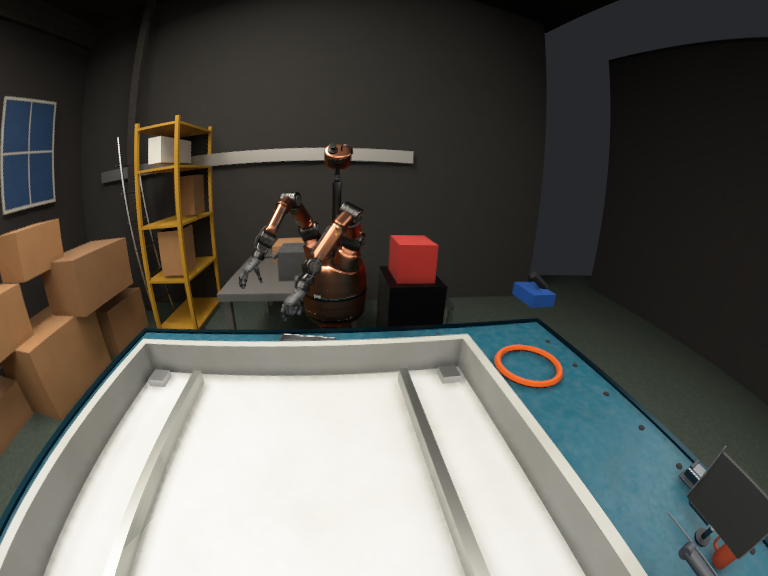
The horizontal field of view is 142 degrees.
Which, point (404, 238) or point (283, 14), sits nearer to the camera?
point (404, 238)

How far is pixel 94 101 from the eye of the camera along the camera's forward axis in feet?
7.929

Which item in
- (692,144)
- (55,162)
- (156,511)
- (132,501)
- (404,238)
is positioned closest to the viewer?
(132,501)

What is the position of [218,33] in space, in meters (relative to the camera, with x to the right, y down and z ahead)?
(-2.073, -3.187, 2.560)

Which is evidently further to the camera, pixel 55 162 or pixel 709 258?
pixel 709 258

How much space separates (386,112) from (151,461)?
383.6cm

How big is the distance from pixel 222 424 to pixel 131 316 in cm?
294.9

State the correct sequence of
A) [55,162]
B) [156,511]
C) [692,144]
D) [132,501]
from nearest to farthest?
[132,501], [156,511], [55,162], [692,144]

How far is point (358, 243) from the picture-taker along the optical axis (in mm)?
1597

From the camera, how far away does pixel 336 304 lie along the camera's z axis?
1709 mm

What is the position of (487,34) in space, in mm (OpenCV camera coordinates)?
(1410, -3453, 3069)

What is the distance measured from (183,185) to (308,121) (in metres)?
1.628

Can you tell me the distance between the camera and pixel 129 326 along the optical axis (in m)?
2.593

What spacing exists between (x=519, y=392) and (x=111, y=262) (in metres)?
3.385

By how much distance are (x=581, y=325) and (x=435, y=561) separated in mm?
4025

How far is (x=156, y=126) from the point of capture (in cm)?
213.2

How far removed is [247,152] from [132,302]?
219.4 cm

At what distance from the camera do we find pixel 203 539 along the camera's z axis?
449mm

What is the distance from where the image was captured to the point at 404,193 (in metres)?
3.733

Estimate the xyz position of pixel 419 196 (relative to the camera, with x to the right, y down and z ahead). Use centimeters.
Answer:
(44.7, -115.2, 377.5)

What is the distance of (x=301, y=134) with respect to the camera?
10.742ft

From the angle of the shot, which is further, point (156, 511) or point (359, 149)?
point (359, 149)

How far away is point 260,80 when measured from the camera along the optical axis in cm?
293.2
